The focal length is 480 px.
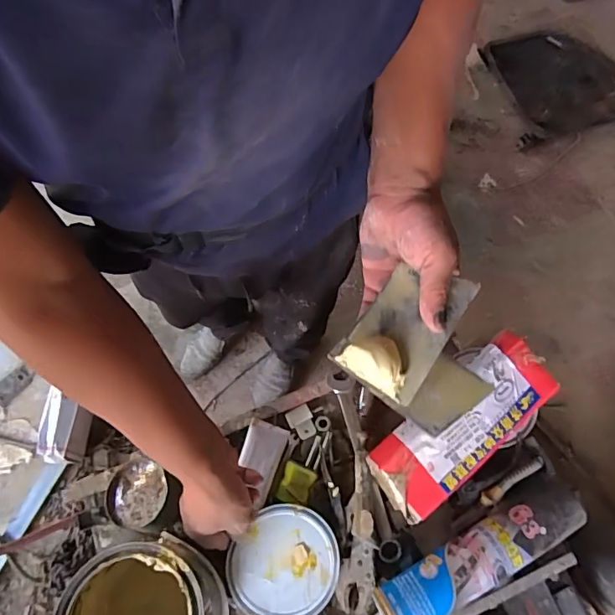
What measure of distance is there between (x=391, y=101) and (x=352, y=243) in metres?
0.29

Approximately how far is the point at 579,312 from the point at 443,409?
1.38 m

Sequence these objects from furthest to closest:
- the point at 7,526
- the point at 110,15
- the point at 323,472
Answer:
1. the point at 7,526
2. the point at 323,472
3. the point at 110,15

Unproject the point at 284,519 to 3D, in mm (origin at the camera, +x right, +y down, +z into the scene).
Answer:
(-30, 273, 621)

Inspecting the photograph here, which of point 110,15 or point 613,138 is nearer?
point 110,15

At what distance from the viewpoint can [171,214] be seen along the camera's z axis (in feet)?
1.25

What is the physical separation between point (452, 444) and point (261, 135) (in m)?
0.46

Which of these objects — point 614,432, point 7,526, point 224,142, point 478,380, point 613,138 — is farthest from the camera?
point 613,138

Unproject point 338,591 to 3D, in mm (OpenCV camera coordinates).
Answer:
(40, 364, 619)

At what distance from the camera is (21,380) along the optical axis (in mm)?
1386

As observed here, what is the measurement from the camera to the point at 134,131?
27.1 cm

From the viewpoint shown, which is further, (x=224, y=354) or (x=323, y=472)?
(x=224, y=354)

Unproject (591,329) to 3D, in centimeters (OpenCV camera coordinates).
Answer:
(90.9, 7.1, 154.4)

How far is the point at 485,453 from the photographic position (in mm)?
612

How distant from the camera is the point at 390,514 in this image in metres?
0.65

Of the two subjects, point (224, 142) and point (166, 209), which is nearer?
point (224, 142)

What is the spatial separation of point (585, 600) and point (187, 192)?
4.413 feet

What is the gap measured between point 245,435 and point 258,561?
0.16 m

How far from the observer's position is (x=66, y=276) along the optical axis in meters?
0.38

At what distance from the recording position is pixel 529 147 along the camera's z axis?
1700mm

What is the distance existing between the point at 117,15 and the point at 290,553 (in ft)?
1.97

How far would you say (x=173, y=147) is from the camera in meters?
0.30

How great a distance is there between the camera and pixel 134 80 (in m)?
0.24
